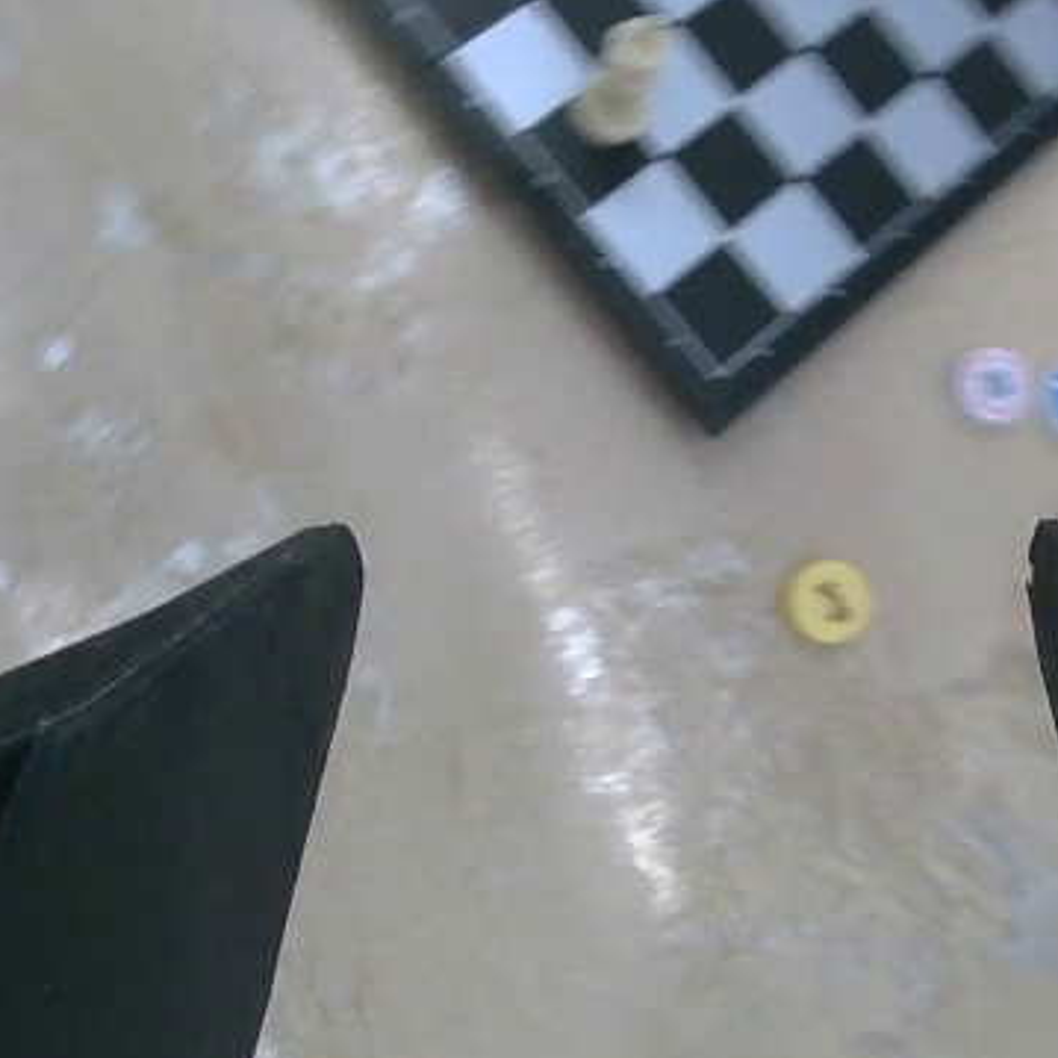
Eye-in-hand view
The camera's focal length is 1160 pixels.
The camera sees the yellow cap at (x=829, y=593) at a depth of 40 cm.
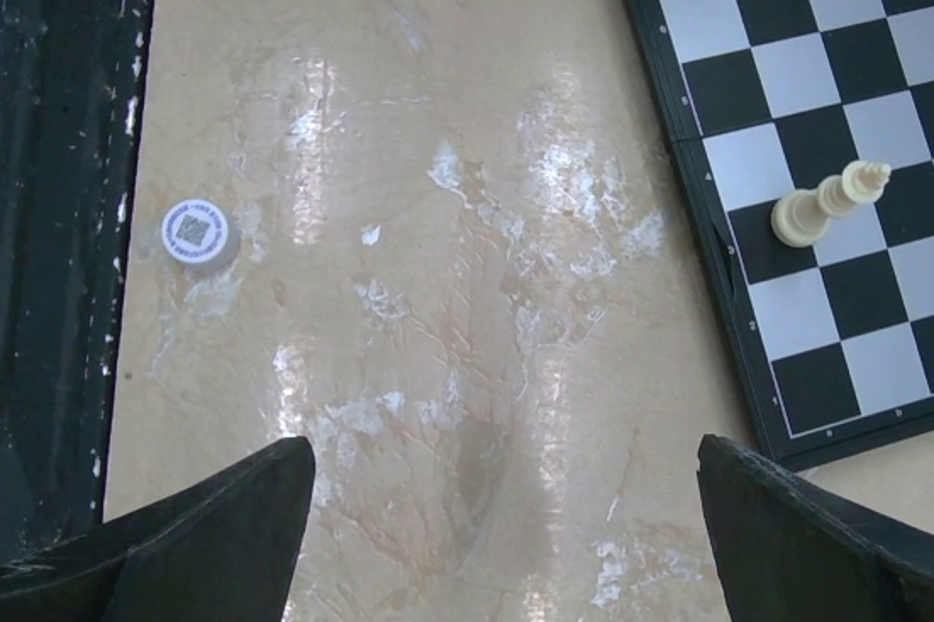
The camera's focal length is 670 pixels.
The camera sees the white cap at (x=200, y=236) at a depth of 29 cm.
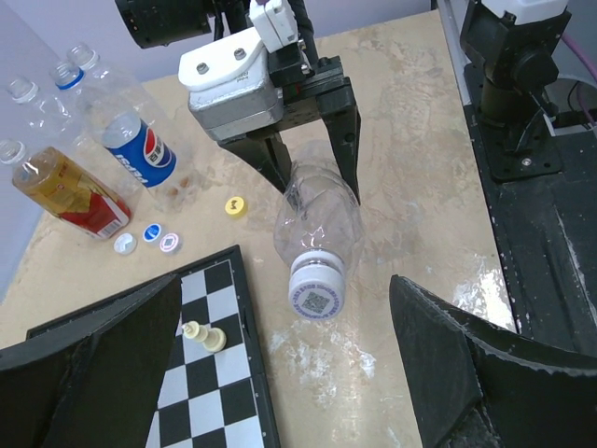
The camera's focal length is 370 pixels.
The camera sees the chessboard at (x=215, y=401) at a depth of 36 cm.
